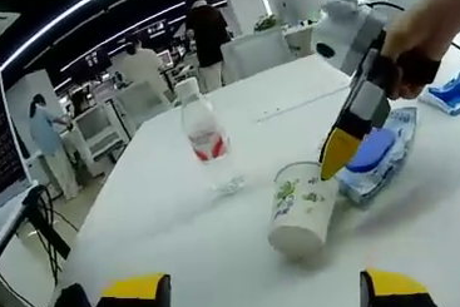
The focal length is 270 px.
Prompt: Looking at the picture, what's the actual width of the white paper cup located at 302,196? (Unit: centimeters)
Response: 5.7

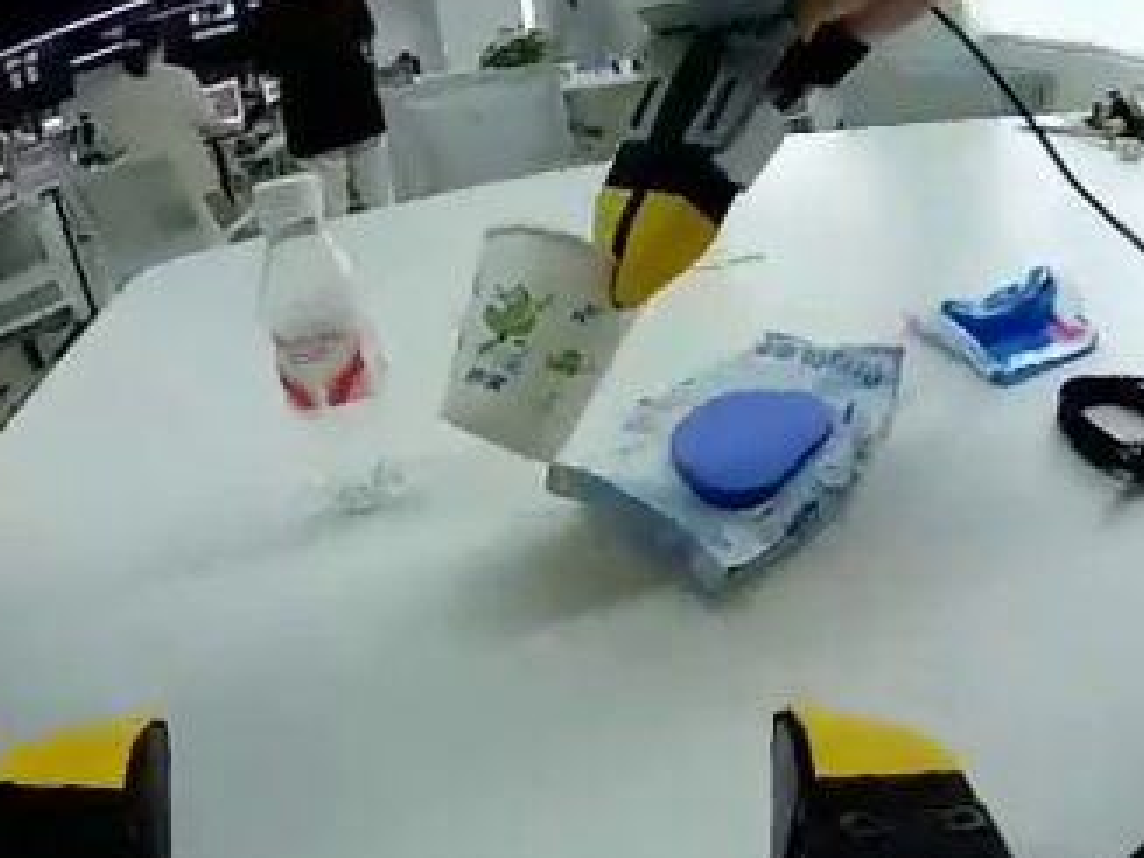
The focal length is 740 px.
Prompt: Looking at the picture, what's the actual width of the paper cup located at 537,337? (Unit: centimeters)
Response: 5.9

